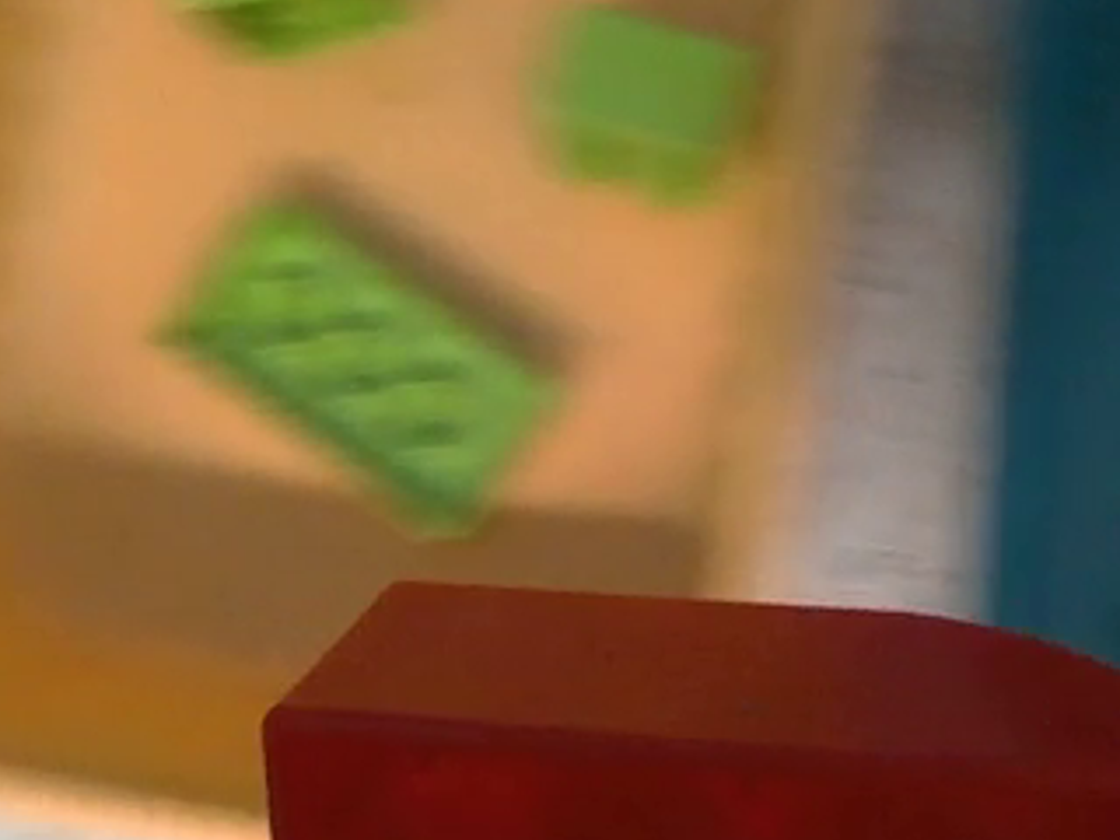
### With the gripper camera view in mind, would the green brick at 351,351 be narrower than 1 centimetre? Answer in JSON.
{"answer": false}

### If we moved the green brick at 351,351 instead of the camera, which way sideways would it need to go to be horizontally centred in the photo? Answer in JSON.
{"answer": "right"}

